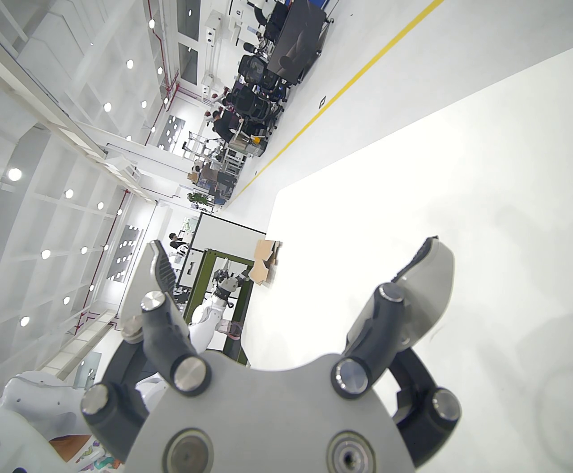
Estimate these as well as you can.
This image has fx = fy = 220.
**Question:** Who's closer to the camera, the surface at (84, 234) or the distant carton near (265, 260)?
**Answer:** the distant carton near (265, 260)

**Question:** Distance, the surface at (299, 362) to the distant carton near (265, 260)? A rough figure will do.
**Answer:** 34 cm

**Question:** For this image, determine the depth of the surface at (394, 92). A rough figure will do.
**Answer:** 136 cm

